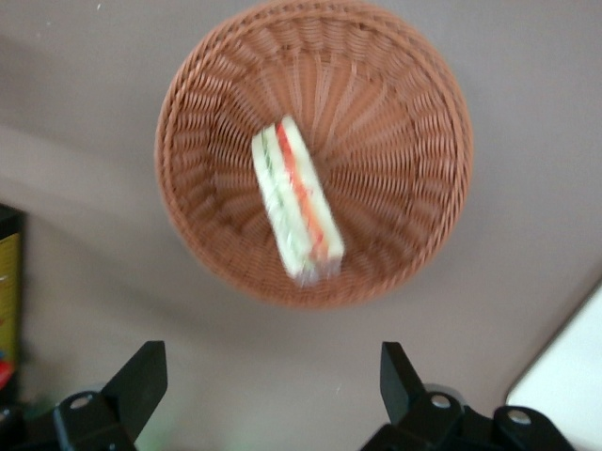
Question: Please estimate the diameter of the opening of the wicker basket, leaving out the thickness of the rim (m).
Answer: 0.274

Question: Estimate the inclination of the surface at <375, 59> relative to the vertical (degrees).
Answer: 33

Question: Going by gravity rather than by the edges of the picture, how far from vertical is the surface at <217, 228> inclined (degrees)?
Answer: 28

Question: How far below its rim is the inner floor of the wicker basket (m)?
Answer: 0.046

